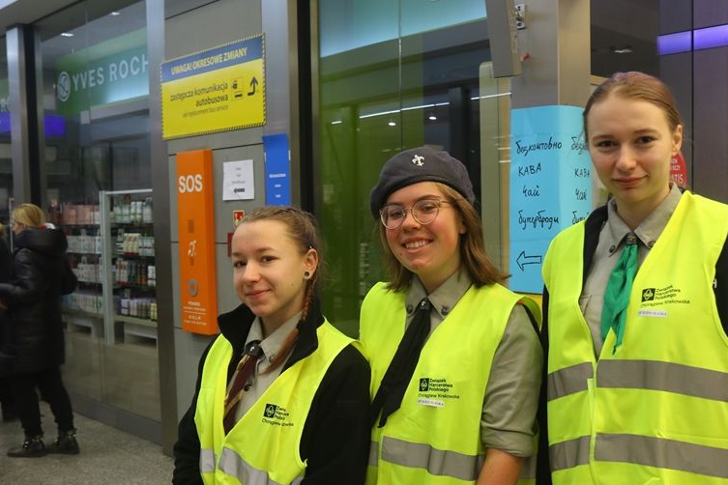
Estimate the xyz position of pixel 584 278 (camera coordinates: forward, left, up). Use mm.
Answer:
(1514, -422, -69)

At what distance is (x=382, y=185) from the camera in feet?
5.35

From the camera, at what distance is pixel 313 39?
460 centimetres

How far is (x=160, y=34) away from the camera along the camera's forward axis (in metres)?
5.44

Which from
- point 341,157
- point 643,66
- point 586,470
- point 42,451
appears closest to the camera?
point 586,470

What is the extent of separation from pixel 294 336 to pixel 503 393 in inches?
18.0

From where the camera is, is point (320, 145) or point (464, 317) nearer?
point (464, 317)

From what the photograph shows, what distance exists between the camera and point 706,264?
4.34 feet

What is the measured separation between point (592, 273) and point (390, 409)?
1.54 ft

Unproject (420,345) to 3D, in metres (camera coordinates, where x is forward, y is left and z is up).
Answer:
(1.60, -0.11, -0.21)

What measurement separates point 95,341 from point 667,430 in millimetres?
6007

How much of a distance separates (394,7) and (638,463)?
3.24m

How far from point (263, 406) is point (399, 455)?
0.29 m

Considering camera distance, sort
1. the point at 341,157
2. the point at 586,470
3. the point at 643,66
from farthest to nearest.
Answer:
the point at 643,66
the point at 341,157
the point at 586,470

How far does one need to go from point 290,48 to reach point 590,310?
3337 millimetres

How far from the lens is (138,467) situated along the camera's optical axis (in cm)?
514

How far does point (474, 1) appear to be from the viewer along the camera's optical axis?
3699 millimetres

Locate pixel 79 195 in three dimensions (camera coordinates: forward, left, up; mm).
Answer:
(6899, 2335, 379)

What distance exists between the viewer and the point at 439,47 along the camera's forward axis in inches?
153

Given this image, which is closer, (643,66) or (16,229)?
(16,229)

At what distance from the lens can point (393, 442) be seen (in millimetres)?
1551

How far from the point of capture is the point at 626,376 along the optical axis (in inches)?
53.9

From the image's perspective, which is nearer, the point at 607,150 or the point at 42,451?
the point at 607,150
